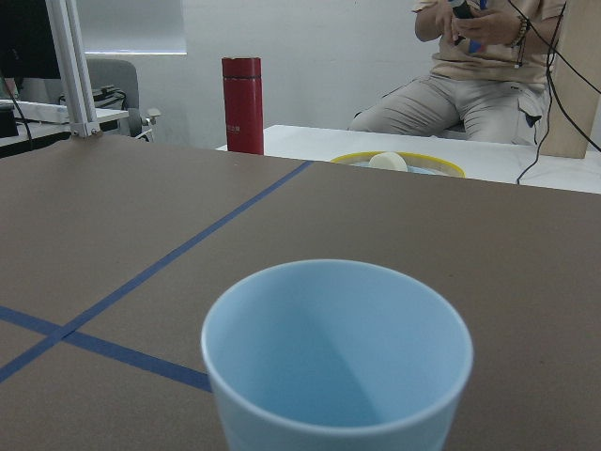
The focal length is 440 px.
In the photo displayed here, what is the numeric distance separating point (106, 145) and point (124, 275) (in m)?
0.416

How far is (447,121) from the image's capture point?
4.772 feet

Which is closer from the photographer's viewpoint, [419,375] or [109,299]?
[419,375]

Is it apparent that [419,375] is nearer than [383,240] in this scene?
Yes

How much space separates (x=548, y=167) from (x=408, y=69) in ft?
4.907

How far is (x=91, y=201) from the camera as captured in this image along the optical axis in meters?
0.455

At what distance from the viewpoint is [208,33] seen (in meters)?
2.558

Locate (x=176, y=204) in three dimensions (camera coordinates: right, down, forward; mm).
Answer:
(-128, -24, 447)

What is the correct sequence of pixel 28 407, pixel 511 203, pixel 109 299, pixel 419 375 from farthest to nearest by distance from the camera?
pixel 511 203 → pixel 109 299 → pixel 28 407 → pixel 419 375

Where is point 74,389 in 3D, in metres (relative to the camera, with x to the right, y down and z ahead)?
(-0.113, 0.081, 0.217)

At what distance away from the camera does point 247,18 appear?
243.9 centimetres

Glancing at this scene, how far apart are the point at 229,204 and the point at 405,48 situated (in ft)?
6.807

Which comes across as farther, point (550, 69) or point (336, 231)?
point (550, 69)

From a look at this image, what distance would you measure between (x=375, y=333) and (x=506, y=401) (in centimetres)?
9.6

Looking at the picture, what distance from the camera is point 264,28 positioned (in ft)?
7.958

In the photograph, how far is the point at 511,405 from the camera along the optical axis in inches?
8.17

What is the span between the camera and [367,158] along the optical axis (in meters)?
0.770

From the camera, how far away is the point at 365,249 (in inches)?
14.05

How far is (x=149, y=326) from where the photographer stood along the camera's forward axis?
264mm

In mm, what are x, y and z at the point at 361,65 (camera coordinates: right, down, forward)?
(320, -867, 2326)

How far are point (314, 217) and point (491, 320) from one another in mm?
193

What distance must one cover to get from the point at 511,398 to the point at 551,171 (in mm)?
832

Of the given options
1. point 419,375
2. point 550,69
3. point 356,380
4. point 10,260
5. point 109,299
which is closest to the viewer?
point 419,375
